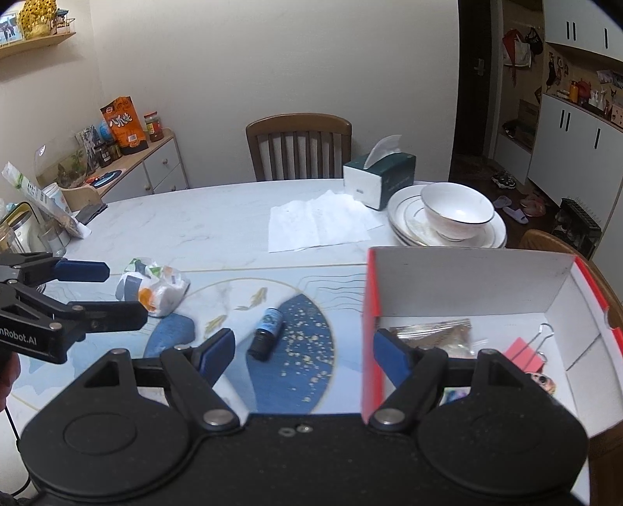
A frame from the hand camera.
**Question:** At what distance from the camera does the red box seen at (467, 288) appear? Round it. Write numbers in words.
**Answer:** Twelve inches.

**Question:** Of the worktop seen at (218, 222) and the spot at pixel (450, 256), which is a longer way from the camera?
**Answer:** The worktop seen at (218, 222).

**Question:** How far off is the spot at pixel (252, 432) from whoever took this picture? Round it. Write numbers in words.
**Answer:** Two inches.

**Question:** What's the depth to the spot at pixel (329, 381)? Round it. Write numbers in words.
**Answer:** Eleven inches.

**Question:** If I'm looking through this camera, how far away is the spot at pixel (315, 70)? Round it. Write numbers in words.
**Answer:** Thirty-nine inches.

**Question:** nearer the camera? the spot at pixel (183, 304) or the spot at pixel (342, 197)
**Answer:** The spot at pixel (183, 304).

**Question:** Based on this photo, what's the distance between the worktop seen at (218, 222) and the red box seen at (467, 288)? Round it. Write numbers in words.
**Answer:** Eighteen inches.

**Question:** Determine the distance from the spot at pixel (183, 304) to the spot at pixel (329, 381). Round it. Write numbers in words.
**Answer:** Nine inches.

